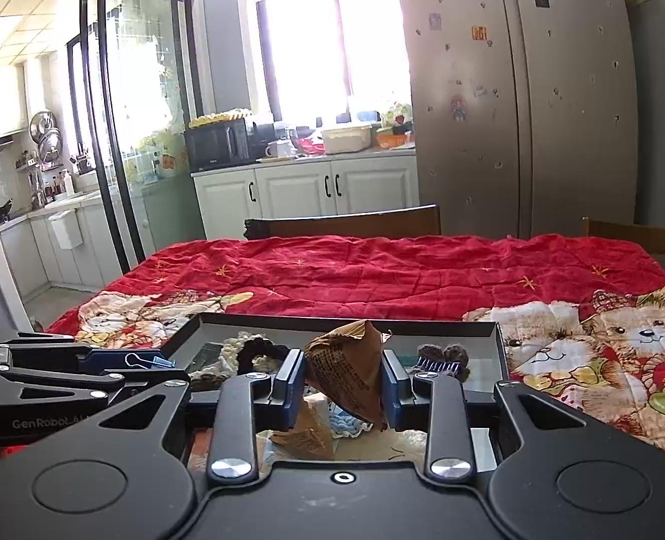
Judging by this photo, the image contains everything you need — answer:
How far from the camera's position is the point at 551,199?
1.22 m

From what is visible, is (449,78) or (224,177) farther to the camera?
(224,177)

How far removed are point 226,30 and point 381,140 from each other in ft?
4.44

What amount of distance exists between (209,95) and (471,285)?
93.56 inches

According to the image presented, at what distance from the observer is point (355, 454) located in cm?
24.4

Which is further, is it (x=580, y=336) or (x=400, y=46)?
(x=400, y=46)

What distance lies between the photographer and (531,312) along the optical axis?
0.37 m

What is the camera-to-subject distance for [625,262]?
1.402 feet

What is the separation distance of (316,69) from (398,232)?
1.77m

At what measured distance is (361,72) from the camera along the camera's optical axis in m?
2.01

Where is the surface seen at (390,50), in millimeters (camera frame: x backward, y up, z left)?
(-1897, 1276, -329)

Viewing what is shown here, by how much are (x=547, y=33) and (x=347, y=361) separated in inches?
56.55

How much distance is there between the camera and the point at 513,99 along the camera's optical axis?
3.701ft

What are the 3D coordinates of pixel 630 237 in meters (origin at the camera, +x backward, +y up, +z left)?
(-0.549, 0.061, -0.569)

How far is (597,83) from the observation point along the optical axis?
3.219ft

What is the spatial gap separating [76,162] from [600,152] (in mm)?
4068

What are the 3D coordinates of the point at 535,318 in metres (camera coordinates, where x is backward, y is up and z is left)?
(-0.354, -0.052, -0.215)

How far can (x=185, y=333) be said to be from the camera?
1.248ft

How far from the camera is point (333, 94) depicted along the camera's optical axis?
83.87 inches

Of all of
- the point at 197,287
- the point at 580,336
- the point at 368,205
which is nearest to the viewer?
the point at 580,336

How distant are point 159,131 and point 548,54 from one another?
208.6 centimetres

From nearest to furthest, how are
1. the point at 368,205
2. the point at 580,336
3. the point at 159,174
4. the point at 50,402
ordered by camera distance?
the point at 50,402
the point at 580,336
the point at 368,205
the point at 159,174

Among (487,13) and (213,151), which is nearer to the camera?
(487,13)
